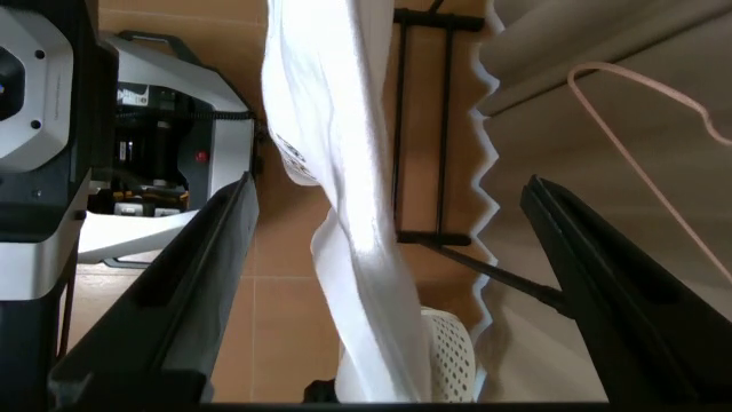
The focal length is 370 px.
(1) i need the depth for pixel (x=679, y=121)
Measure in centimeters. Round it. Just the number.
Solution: 65
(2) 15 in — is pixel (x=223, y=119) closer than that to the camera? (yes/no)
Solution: No
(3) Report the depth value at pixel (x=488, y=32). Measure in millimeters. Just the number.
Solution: 1314
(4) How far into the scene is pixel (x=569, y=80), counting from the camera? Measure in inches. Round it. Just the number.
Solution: 35
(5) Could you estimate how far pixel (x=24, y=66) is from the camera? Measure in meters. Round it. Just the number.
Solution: 0.31
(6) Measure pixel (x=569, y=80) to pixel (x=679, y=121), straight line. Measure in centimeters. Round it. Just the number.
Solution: 28
